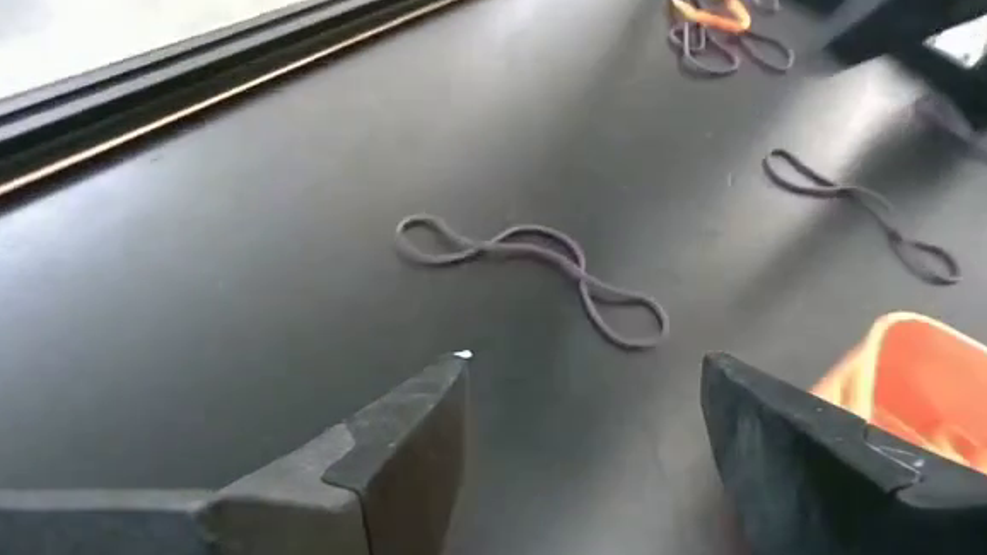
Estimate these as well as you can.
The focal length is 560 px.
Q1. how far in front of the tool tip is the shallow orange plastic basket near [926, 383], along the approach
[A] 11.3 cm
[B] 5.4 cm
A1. A

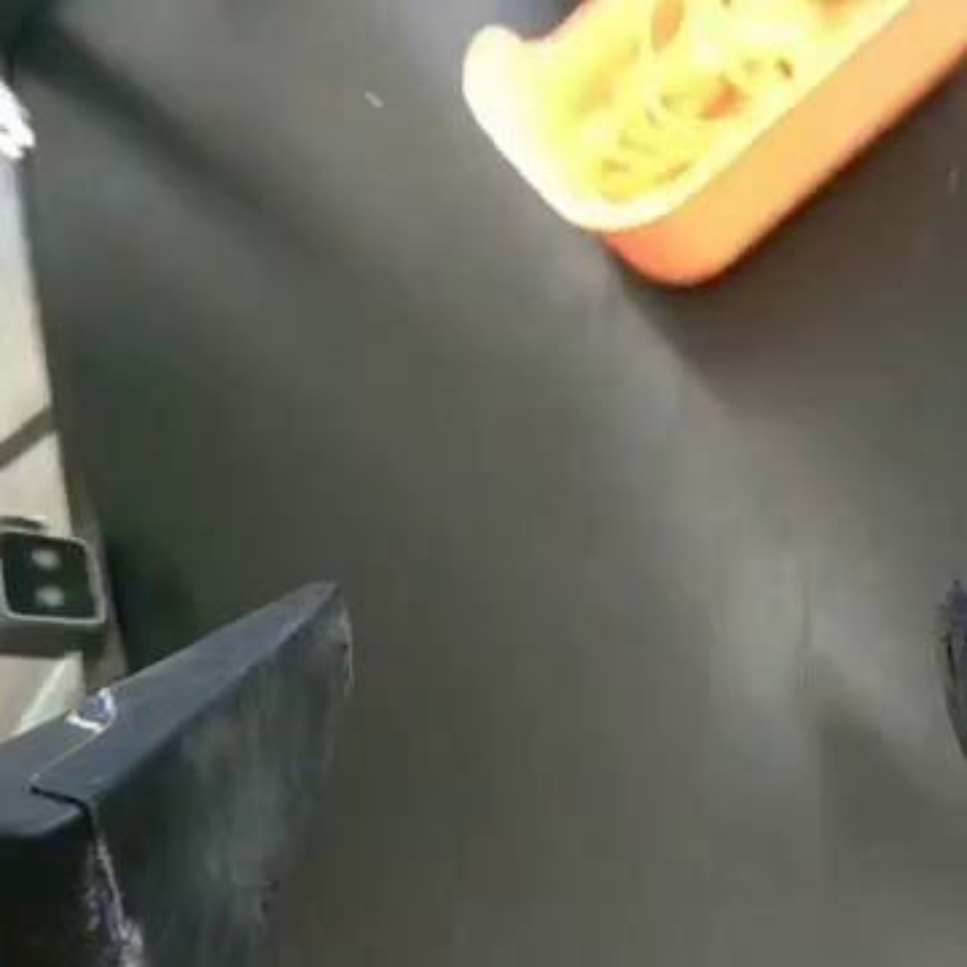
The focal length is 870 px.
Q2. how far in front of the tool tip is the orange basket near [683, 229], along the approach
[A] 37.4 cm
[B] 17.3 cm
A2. B

